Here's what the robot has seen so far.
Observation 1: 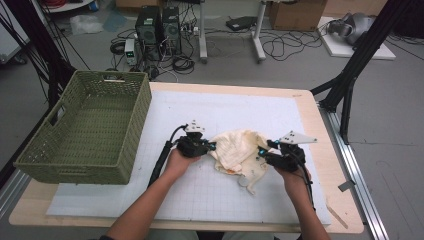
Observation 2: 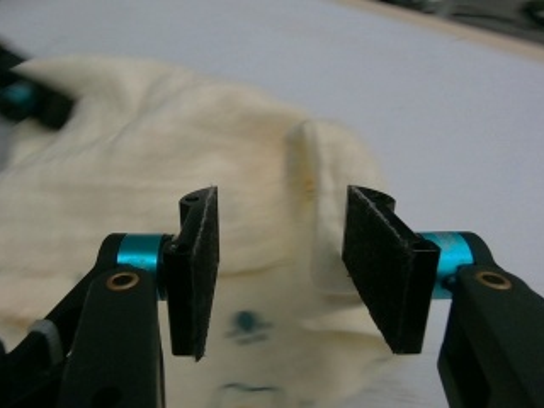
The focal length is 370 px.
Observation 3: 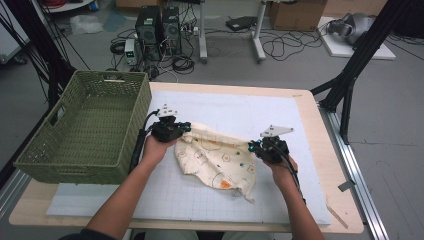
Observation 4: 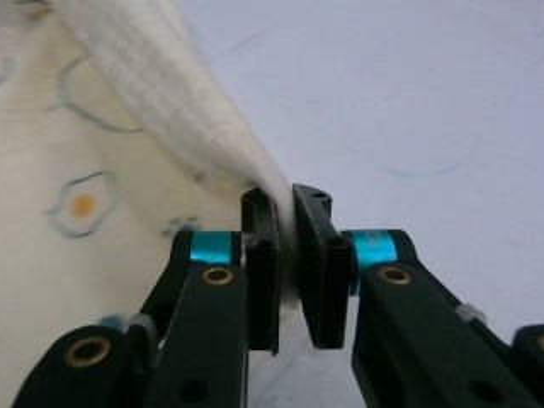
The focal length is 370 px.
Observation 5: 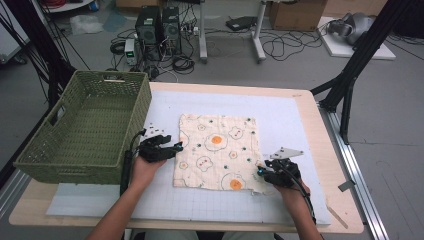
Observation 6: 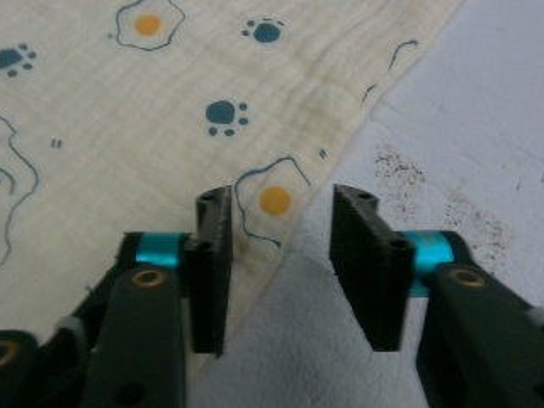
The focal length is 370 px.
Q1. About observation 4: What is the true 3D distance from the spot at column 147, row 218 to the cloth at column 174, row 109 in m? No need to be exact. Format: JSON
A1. {"result_m": 0.05}

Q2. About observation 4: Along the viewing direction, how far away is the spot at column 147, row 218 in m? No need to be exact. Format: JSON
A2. {"result_m": 0.15}

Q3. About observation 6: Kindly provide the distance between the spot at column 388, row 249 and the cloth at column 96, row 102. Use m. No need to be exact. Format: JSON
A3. {"result_m": 0.11}

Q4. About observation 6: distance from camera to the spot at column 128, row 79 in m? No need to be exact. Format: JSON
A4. {"result_m": 0.14}

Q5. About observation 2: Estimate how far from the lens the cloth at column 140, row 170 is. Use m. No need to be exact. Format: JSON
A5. {"result_m": 0.17}

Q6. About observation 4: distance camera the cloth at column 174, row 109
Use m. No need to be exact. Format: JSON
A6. {"result_m": 0.15}

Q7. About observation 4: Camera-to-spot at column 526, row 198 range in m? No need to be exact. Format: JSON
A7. {"result_m": 0.17}

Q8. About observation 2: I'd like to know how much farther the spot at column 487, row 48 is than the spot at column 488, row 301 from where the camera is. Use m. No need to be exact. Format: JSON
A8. {"result_m": 0.25}

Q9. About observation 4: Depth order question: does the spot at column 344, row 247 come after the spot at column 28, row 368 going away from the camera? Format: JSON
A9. {"result": false}

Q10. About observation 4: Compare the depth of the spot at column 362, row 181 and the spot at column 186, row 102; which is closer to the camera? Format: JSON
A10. {"result": "spot at column 186, row 102"}

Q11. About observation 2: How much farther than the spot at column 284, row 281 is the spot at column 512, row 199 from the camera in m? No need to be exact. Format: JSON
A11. {"result_m": 0.04}

